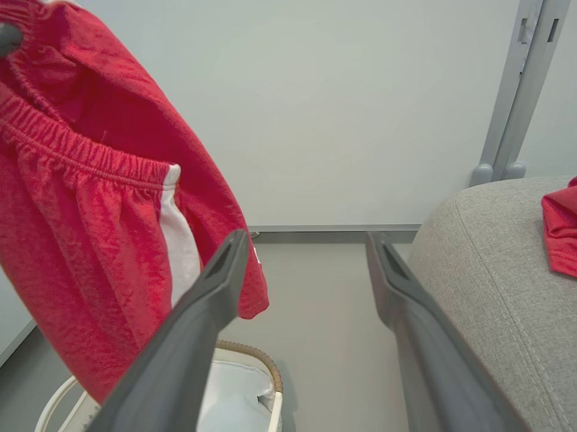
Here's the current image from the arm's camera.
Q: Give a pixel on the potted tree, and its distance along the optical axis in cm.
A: Potted tree not visible
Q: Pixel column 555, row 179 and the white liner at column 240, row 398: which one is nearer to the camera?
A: Pixel column 555, row 179
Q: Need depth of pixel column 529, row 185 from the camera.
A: 33.5 cm
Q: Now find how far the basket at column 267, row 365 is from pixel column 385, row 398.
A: 22.5 cm
